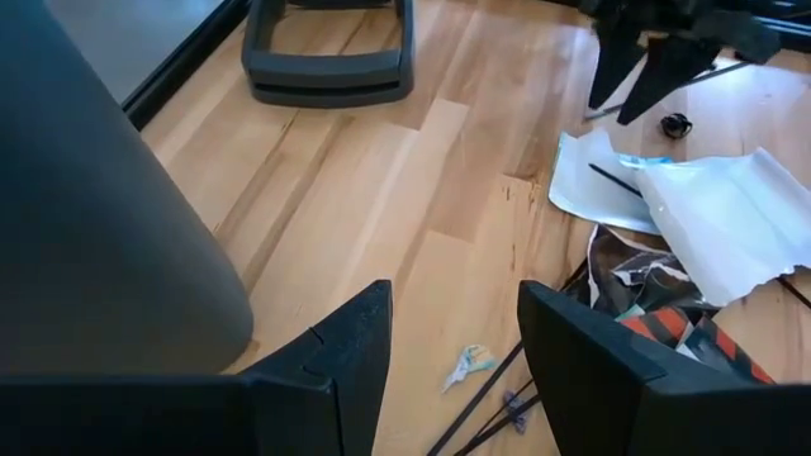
[INFO] lateral correction for the thin dark stick at <603, 172>: right
[INFO] axial distance tip to the thin dark stick at <603, 172>: 28.6 centimetres
